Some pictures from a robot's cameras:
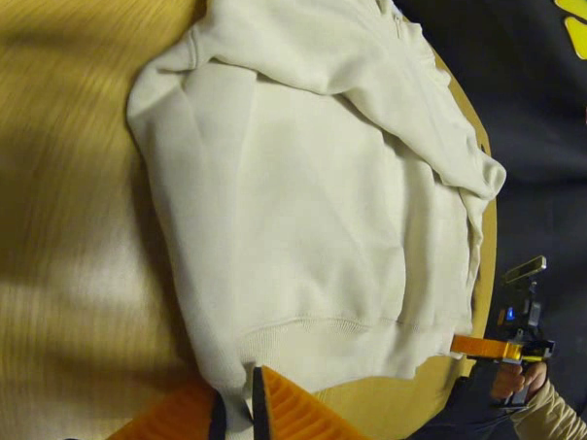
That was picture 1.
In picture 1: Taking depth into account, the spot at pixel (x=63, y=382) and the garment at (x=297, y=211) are 132 mm apart.
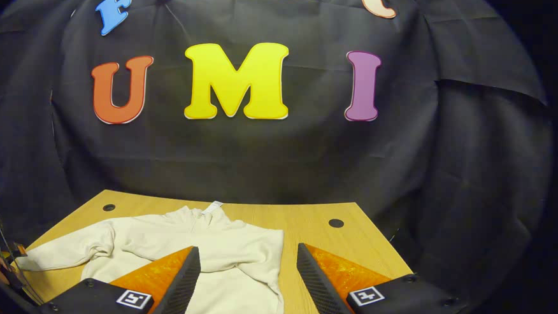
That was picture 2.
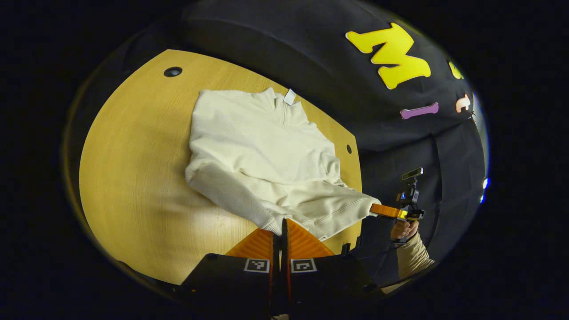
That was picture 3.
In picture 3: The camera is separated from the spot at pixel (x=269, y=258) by 72 mm.
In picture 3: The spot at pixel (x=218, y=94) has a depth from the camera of 289 mm.
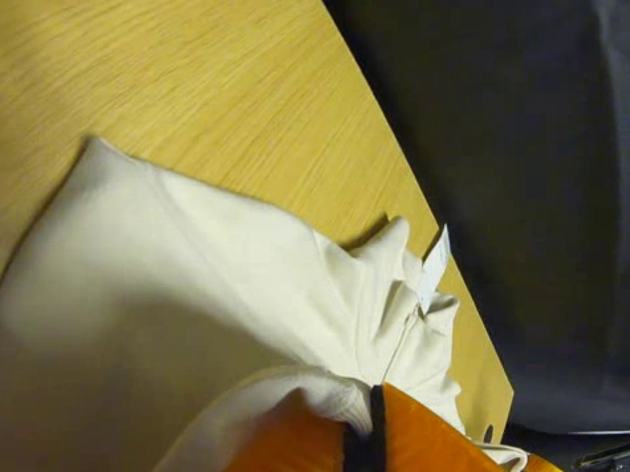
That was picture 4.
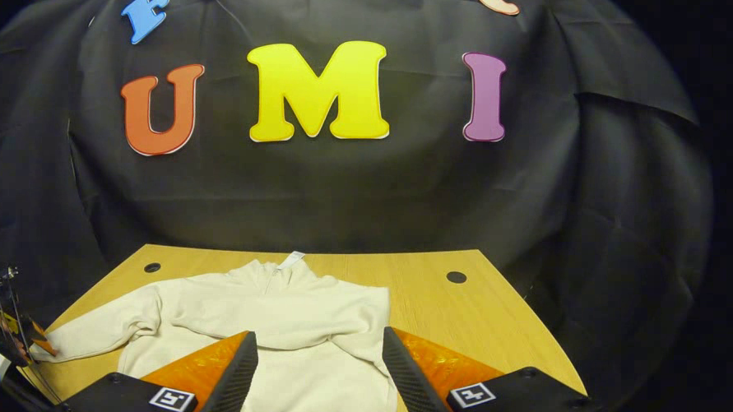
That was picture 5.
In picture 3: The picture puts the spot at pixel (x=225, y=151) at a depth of 258 mm.
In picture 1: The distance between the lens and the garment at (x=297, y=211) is 146 mm.
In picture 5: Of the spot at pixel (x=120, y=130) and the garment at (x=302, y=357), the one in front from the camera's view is the garment at (x=302, y=357).
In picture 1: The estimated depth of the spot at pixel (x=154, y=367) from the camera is 103 mm.
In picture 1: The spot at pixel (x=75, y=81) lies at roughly 88 mm from the camera.
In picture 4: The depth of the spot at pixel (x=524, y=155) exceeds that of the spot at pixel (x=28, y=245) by 177 mm.
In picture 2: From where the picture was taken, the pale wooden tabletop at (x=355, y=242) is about 554 mm away.
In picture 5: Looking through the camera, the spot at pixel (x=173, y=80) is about 521 mm away.
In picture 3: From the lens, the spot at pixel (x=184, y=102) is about 242 mm away.
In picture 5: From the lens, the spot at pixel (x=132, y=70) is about 468 mm away.
